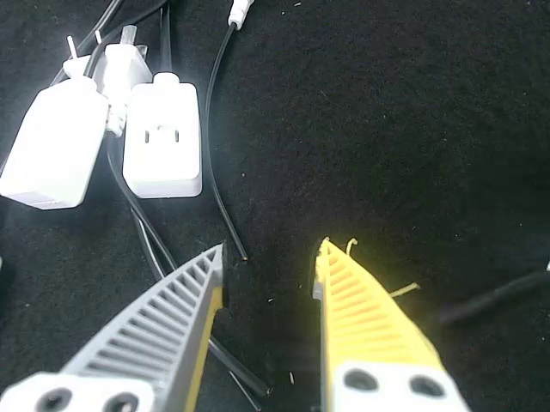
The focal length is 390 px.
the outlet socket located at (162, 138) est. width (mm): 31
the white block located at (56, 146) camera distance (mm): 153
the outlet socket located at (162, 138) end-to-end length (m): 0.06
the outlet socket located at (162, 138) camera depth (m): 0.16
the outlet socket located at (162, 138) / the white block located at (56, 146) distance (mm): 40
